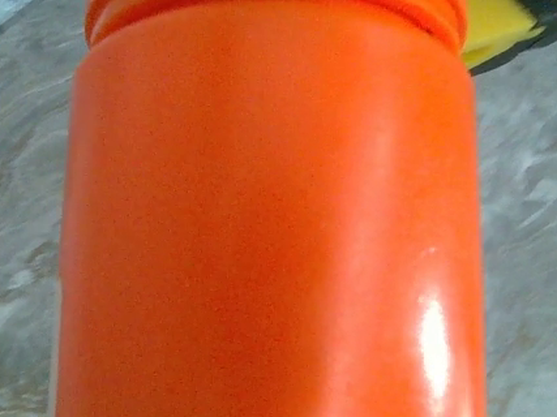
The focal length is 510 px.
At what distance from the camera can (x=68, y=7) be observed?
50.9cm

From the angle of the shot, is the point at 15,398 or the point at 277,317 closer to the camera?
the point at 277,317

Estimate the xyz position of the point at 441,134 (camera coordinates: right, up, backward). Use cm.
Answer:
(1.9, 0.8, -6.0)

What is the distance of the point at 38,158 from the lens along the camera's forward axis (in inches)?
15.78

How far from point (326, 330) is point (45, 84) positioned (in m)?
0.465

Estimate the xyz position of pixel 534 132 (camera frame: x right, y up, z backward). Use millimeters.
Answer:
(220, 65, -454)

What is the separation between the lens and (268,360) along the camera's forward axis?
0.161ft

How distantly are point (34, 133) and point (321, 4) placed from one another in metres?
0.415

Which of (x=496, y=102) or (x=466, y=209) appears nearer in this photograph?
(x=466, y=209)

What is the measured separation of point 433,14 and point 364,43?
0.53 inches

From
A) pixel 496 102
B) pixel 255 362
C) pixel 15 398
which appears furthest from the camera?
pixel 496 102

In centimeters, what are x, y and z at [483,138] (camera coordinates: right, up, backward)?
(17.3, 5.9, -44.6)

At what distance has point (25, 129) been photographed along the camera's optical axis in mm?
416

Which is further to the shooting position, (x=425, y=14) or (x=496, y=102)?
(x=496, y=102)

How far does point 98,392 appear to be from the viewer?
5.1 cm

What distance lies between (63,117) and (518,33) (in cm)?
39.6

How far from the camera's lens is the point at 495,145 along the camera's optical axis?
0.442m

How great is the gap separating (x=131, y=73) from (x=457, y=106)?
0.038 m

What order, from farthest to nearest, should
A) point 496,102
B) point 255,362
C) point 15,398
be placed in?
point 496,102 > point 15,398 > point 255,362

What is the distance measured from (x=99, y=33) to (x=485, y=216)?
382 mm

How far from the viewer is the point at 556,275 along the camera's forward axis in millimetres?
373

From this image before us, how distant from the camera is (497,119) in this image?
0.460 meters

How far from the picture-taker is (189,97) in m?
0.053
